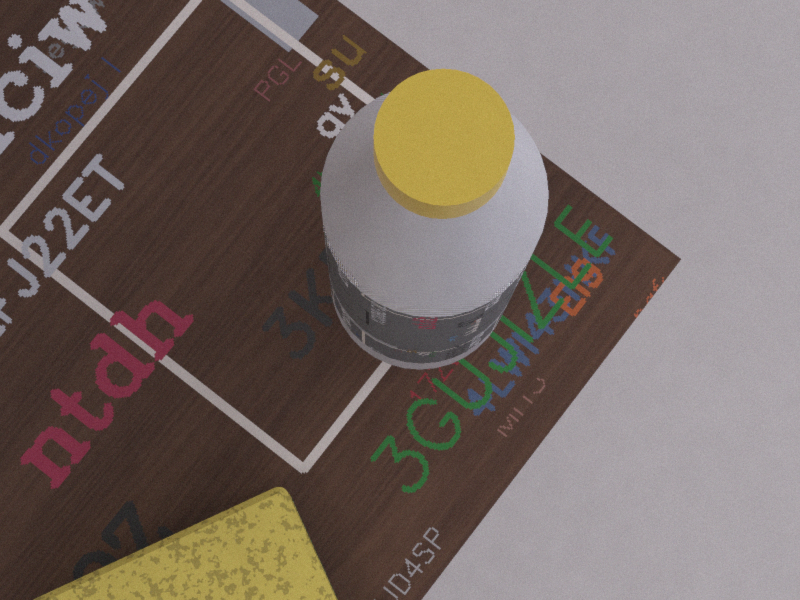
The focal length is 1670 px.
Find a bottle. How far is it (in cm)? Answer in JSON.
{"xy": [430, 217], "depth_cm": 36.4}
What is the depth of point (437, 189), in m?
0.352
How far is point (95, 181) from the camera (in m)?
0.526
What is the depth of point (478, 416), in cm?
51.6
